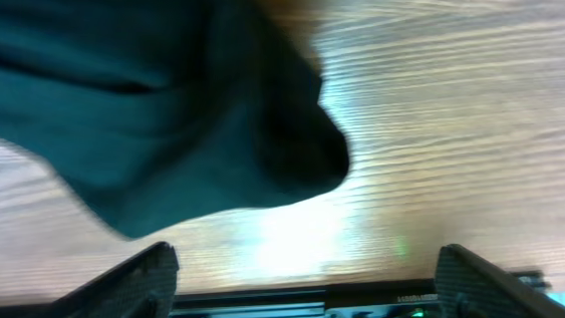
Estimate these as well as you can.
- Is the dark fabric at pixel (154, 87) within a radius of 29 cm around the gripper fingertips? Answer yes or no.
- yes
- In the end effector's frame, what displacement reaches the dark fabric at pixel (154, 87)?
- left 8.6 cm, up 2.3 cm, forward 10.5 cm
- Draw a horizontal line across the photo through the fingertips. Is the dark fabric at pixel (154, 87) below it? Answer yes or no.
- no
